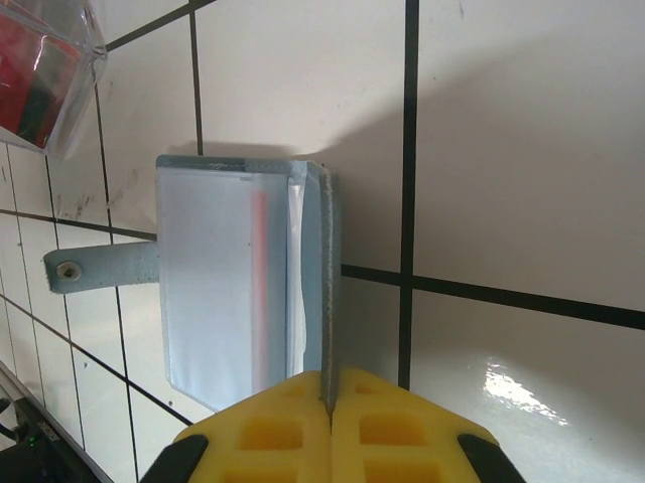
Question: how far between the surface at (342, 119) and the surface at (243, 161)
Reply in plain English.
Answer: Straight-line distance, the surface at (342, 119) to the surface at (243, 161): 3.7 centimeters.

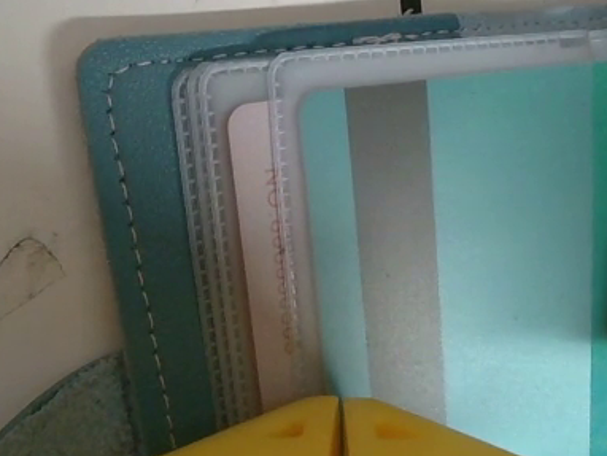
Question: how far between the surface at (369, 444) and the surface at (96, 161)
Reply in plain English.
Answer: Straight-line distance, the surface at (369, 444) to the surface at (96, 161): 4.8 centimeters.

